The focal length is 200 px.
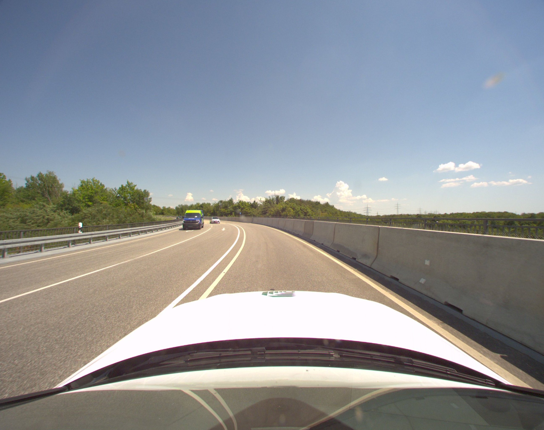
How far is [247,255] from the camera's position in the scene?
307 inches

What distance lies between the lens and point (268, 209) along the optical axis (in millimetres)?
51772

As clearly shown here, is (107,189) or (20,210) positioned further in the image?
(107,189)

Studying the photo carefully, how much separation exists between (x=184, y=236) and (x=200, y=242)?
4.56 meters

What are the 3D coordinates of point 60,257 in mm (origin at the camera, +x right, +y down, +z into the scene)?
(-8864, 1759, 8399)

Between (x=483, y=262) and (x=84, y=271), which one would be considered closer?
(x=483, y=262)

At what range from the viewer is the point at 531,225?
4.66 meters

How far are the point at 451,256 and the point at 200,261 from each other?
6666 mm

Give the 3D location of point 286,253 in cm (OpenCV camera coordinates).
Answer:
(42, 155, 798)

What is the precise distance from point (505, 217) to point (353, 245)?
3754mm

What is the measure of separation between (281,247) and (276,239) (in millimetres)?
3185

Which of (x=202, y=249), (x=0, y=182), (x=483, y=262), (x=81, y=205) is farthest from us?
(x=0, y=182)

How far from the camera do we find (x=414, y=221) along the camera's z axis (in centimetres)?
838

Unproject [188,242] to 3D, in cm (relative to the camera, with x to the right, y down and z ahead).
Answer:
(-541, 174, 1269)

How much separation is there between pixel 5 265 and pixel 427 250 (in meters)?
12.6

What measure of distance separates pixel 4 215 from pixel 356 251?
72.2m

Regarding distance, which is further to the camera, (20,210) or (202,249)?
(20,210)

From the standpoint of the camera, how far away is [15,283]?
16.2ft

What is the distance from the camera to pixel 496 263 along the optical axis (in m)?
2.65

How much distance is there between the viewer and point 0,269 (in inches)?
255

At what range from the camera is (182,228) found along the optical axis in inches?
1067

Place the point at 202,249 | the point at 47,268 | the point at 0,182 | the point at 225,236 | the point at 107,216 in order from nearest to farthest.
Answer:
the point at 47,268
the point at 202,249
the point at 225,236
the point at 107,216
the point at 0,182

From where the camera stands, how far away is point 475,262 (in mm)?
2901
